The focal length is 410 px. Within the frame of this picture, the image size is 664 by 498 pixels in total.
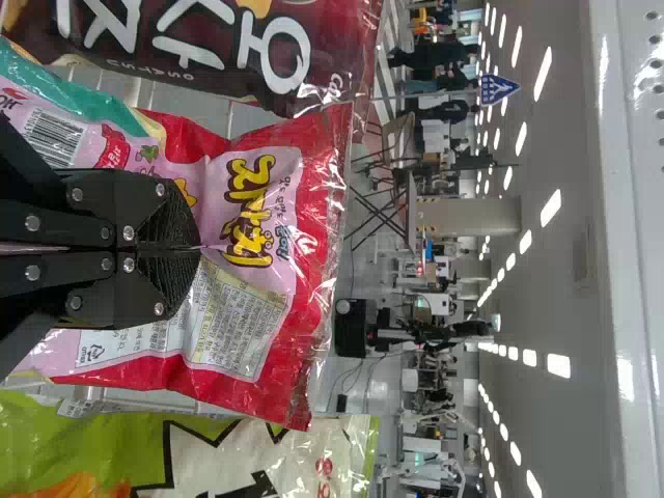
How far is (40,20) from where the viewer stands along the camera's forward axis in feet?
0.772

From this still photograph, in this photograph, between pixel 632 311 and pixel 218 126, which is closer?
pixel 632 311

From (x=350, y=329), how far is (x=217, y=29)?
388.1 centimetres

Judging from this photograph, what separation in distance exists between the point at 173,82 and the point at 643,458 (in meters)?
0.324

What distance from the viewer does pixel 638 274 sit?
0.205 meters

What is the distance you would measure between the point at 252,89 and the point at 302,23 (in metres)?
0.053

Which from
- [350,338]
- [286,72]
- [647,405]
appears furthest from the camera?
[350,338]

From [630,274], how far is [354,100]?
18.7 centimetres

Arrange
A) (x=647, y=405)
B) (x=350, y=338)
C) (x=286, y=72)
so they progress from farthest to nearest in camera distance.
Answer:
(x=350, y=338)
(x=286, y=72)
(x=647, y=405)

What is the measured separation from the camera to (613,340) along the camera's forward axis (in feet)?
0.690

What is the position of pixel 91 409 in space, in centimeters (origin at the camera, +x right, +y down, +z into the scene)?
(-14.5, 9.7, 24.0)

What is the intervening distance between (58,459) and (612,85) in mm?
366

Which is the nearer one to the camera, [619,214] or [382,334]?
[619,214]

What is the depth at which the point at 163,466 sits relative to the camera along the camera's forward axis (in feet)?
0.690

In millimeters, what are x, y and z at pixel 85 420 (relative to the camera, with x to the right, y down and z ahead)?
(-144, 100, 232)

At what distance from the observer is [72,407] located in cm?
23.9

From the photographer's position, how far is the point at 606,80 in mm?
234

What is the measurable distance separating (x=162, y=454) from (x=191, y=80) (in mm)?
214

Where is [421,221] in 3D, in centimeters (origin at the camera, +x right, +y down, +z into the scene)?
(122.0, -36.0, 587.5)

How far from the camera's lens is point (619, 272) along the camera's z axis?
21.2 centimetres

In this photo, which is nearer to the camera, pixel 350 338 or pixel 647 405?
pixel 647 405

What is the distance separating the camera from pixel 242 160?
0.164 m

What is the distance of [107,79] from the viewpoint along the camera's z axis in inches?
10.28
